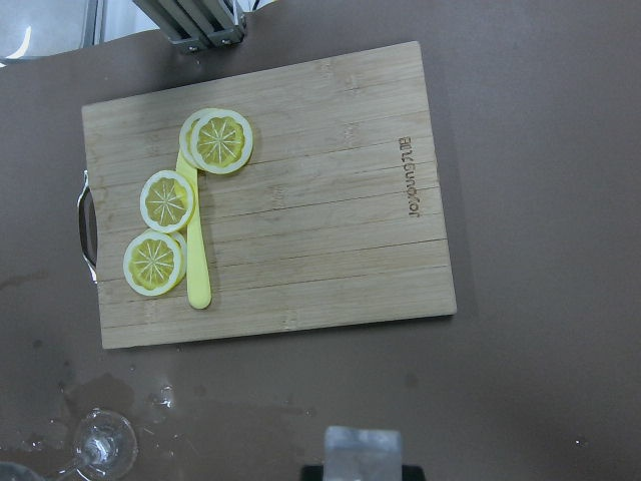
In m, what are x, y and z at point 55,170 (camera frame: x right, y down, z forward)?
(-0.275, -0.070, 0.478)

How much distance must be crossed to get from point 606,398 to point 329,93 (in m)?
0.348

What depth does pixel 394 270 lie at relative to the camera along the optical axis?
0.399m

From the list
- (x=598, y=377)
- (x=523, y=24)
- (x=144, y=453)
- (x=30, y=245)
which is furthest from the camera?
(x=30, y=245)

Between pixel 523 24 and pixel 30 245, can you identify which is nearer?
pixel 523 24

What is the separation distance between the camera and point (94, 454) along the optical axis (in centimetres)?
45.3

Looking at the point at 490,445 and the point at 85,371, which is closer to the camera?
the point at 490,445

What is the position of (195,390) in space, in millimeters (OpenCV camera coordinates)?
(-120, 144, 441)

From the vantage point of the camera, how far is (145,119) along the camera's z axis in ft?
1.461

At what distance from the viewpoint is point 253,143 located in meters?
0.425

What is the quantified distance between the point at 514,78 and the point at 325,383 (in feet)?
1.043

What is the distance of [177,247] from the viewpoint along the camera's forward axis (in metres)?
0.425

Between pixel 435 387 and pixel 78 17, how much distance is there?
58.0 centimetres

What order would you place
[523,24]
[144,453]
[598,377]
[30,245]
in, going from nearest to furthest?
[598,377] → [523,24] → [144,453] → [30,245]

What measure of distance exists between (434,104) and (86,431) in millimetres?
458

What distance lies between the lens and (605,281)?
0.384 m

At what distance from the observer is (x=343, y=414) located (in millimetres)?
416

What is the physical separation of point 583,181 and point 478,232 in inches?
3.77

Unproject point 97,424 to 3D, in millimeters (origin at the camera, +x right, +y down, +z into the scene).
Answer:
(-221, 183, 456)

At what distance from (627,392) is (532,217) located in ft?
0.527

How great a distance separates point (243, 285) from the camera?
42.1 cm

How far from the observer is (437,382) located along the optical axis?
0.403m

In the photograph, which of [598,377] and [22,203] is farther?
[22,203]
